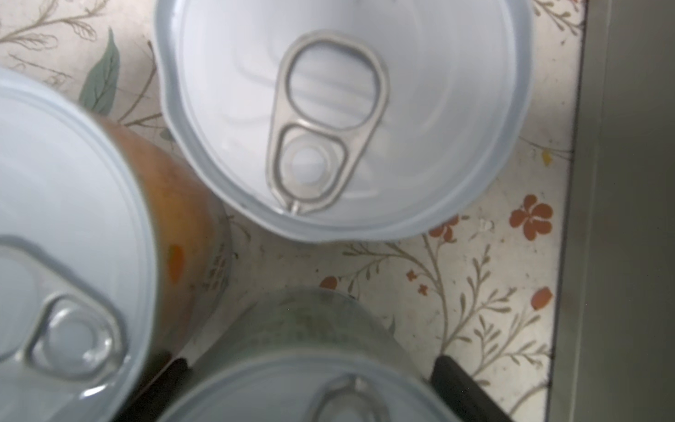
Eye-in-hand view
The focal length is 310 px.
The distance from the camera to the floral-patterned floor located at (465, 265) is 12 cm.
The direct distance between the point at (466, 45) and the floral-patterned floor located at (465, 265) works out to 8 cm.
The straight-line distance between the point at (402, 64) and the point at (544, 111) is 10 cm.
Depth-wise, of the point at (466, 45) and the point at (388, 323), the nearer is the point at (466, 45).
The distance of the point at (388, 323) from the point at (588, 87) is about 11 cm.
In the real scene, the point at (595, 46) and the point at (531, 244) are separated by 7 cm, point to point.
